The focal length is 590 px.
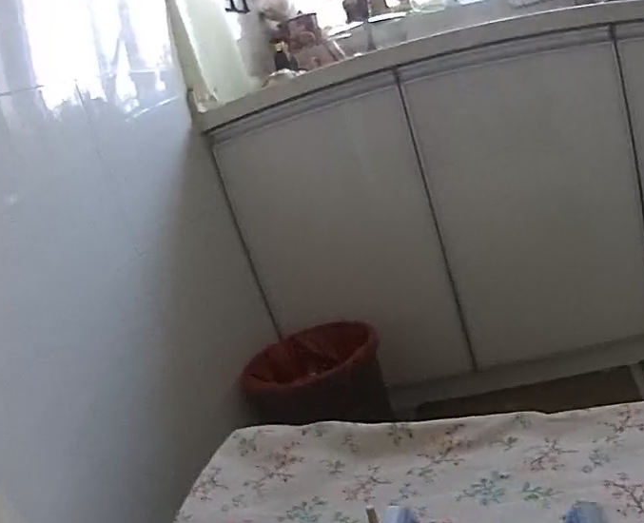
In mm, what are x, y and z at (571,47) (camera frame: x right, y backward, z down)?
(412, -935, -401)

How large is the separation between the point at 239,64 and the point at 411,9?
1.652 feet

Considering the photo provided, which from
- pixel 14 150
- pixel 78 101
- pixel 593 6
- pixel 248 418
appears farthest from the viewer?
pixel 248 418

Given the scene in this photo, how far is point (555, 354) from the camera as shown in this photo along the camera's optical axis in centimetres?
113.6

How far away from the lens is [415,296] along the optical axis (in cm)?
116.4

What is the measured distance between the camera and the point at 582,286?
107.2cm

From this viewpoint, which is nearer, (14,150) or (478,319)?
(14,150)

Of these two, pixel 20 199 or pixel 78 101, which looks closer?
pixel 20 199

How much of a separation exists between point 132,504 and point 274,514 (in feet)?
0.777

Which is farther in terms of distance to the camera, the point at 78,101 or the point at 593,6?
the point at 593,6

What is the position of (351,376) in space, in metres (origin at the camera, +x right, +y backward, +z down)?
(0.048, -0.963, 0.189)

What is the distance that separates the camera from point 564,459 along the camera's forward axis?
0.516m

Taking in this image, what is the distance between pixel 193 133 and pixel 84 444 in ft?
2.110

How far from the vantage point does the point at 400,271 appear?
115.2 cm

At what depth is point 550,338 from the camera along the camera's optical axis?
1.126m

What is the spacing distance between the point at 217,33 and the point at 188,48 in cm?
16.7

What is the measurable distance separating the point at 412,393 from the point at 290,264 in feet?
1.260

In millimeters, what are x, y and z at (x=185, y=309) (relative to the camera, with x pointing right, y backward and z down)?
(-231, -972, 72)

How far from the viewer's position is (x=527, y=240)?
107.0cm

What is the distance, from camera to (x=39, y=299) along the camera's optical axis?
667 mm

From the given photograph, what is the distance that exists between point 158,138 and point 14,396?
21.35 inches

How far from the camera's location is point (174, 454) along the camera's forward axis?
83.5 cm

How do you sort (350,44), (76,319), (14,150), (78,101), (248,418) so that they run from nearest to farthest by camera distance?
(14,150)
(76,319)
(78,101)
(248,418)
(350,44)
